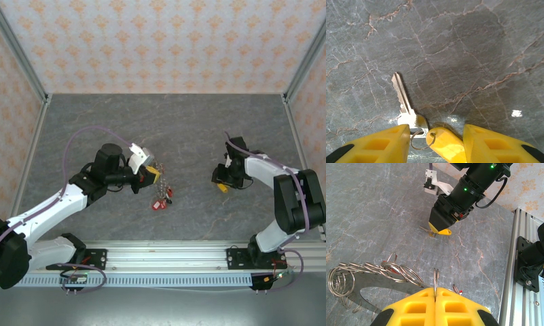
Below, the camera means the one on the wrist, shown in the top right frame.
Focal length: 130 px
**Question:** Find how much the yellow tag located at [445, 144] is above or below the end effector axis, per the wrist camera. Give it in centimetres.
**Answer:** Go 1.3 cm down.

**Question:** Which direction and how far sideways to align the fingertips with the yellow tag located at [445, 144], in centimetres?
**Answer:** It's 0.6 cm right.

